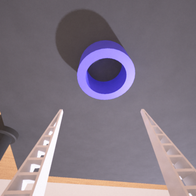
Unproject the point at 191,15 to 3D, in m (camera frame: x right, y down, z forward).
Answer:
(0.159, -0.139, 0.199)

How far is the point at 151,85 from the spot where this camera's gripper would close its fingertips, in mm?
195

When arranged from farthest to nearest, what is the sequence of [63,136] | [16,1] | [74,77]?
[63,136] > [74,77] > [16,1]

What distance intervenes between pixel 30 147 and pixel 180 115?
0.560 metres

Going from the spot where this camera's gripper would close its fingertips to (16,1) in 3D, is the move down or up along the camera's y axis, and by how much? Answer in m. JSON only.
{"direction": "up", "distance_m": 0.166}

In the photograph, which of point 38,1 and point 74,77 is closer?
point 38,1

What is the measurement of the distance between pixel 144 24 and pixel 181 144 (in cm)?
49.7

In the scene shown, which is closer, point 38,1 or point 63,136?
point 38,1

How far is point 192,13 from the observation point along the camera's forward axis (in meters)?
0.198

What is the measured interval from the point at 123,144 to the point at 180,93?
0.935 ft

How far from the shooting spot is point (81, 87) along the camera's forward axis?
0.232 meters

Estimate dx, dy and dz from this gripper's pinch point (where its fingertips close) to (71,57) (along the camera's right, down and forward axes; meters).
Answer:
(-0.060, -0.098, 0.092)

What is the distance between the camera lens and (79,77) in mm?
216

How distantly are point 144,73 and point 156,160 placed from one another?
511 millimetres

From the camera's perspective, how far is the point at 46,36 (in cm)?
21.5

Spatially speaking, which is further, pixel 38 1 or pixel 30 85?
pixel 30 85

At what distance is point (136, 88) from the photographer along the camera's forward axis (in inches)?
11.65

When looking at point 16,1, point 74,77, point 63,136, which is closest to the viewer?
point 16,1

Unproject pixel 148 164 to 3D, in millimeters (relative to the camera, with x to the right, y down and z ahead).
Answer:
(259, 340, 605)

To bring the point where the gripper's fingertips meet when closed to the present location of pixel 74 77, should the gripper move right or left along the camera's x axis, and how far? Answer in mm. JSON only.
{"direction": "left", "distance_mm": 59}

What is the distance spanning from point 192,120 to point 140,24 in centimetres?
35.3

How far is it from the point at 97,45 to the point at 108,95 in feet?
0.322

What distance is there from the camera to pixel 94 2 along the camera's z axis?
7.31 inches

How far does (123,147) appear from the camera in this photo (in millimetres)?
486

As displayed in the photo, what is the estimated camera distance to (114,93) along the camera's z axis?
243 millimetres

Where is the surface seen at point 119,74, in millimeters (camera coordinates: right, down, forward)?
(48, -52, 264)

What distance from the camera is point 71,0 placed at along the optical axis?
0.183 m
